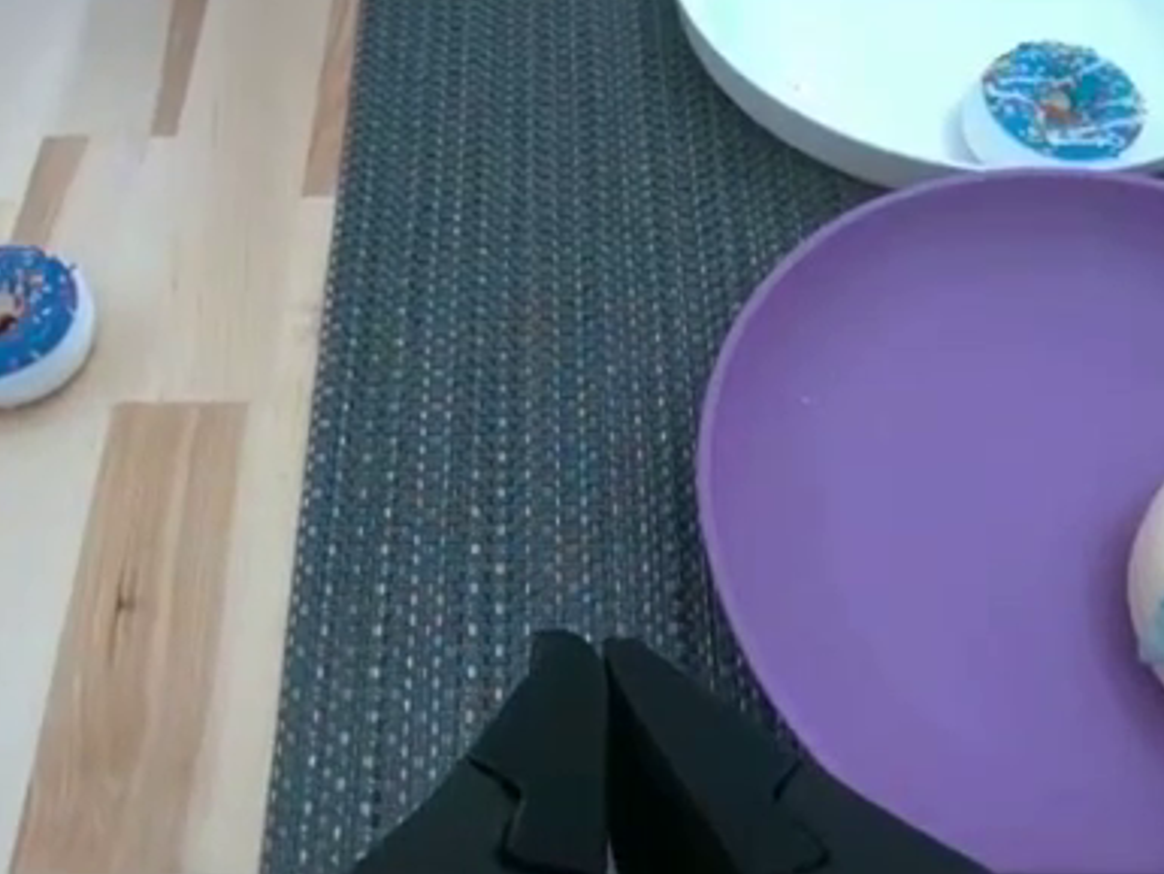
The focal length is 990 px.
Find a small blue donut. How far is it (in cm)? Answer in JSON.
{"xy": [1062, 95], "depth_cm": 28.2}
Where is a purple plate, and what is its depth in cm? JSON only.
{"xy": [1029, 331], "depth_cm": 26.4}
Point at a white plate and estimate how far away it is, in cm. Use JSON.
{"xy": [848, 43], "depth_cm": 31.7}
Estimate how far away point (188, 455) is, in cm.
26.2
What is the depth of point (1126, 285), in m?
0.27
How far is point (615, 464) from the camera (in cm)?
25.7
